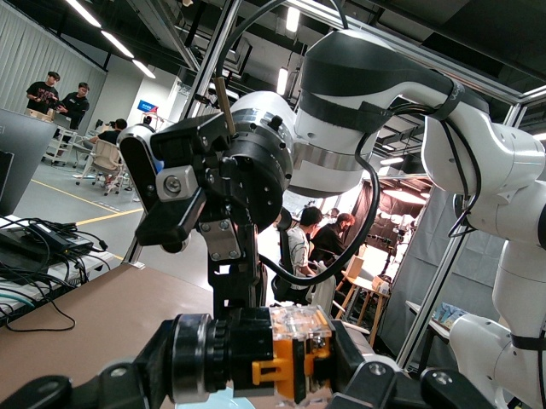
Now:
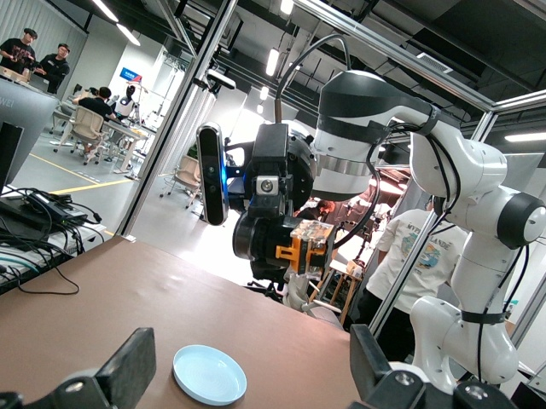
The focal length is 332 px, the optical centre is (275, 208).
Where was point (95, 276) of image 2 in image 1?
[96, 308]
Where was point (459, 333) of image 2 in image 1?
[512, 362]
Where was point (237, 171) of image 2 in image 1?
moved
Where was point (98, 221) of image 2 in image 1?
[104, 249]
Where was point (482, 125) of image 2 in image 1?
[510, 119]
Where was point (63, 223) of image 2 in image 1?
[65, 253]
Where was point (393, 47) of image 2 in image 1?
[403, 44]
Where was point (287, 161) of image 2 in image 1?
moved
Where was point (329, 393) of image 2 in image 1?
out of view
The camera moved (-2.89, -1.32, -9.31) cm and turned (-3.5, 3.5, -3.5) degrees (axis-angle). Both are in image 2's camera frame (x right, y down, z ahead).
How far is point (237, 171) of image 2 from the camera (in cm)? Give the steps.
Match in image 1: it moved, so can't triangulate
Depth by eye ~ 37.2 cm
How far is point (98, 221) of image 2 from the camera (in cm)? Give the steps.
Match in image 1: (104, 249)
Lens distortion: small
With the camera's turn undone = (104, 249) rotated by (3.5, -3.5, 3.5) degrees = (77, 218)
Disparity in x = 77 - 98 = -21 px
Pixels from centre = 77 - 275 = -198 px
Depth = (focal length * move right - pixels from centre * move ahead) / disparity = (332 * (-2.89) - (-198) * (-9.31)) / (-21) = (-959.48 - 1843.38) / (-21) = -2802.86 / (-21) = 133.5 cm
